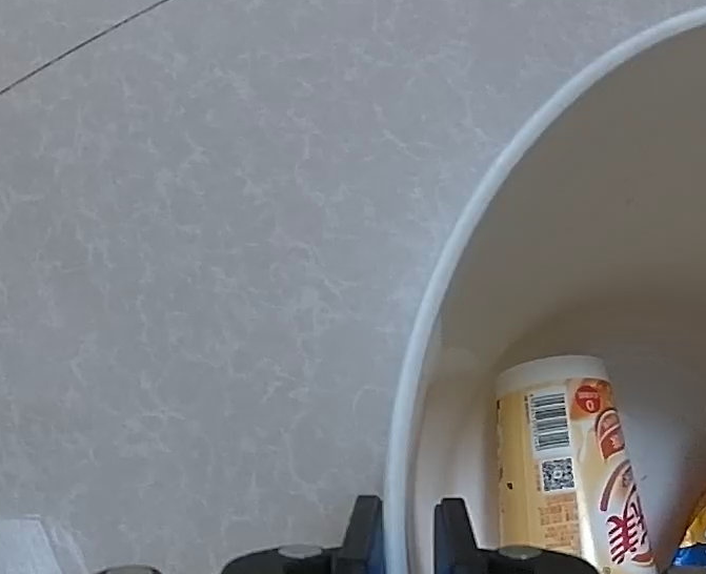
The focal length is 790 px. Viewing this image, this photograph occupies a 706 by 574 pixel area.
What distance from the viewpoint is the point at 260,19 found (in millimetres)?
478

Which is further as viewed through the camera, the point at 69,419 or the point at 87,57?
the point at 87,57

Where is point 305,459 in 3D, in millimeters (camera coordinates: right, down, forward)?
(-24, 86, 404)

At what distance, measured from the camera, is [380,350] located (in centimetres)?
41.7

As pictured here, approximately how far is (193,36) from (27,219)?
0.482ft

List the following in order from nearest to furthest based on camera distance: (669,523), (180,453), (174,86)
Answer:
(669,523)
(180,453)
(174,86)

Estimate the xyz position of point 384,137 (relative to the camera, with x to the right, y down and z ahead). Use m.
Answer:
(0.017, -0.083, 0.450)

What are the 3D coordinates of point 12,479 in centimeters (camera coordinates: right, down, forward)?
(-18.8, 10.2, 41.1)

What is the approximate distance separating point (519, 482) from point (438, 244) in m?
0.147

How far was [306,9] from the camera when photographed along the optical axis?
0.477 meters

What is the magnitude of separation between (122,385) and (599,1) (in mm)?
358

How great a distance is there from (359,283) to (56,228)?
17.8 cm

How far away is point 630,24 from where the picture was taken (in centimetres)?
46.2

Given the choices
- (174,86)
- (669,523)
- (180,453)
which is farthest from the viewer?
(174,86)

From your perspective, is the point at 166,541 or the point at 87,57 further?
the point at 87,57

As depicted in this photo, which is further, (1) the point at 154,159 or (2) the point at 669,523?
(1) the point at 154,159

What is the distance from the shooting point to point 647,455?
0.364 meters

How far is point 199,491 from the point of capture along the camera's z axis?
403 mm

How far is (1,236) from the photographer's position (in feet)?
1.481

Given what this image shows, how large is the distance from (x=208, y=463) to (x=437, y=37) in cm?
27.2

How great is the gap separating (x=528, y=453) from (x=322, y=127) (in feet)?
0.722

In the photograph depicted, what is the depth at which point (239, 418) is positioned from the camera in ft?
1.352

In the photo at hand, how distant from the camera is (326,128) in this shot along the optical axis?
1.489 ft
